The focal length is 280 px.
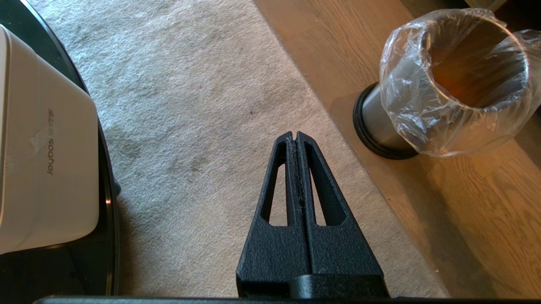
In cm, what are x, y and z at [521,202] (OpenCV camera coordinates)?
(68.0, 11.6, 75.1)

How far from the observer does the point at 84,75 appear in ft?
2.551

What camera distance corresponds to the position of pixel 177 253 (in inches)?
26.62

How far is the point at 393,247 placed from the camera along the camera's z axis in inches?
27.71

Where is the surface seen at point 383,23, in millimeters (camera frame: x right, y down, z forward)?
(362, -436, 882)

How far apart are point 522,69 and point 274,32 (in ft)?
2.007

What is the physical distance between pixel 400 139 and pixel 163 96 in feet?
2.107

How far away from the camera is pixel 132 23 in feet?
2.716

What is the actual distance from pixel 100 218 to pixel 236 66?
0.636m

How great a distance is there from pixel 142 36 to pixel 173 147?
369mm

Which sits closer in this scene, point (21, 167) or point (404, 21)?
point (21, 167)

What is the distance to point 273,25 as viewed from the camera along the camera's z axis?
859 millimetres

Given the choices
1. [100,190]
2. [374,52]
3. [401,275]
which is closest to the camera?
[100,190]

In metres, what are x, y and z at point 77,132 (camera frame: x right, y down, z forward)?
(-0.161, -0.023, 0.229)

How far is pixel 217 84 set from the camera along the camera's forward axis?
79.0 centimetres

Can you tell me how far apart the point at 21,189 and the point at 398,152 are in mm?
762

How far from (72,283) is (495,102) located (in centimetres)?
68.0

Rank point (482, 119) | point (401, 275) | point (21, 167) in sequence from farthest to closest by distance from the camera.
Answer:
point (401, 275) > point (482, 119) > point (21, 167)

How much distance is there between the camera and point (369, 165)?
75.4cm

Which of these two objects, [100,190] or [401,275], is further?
[401,275]

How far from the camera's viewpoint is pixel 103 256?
0.258 m

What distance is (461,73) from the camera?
1.919 feet
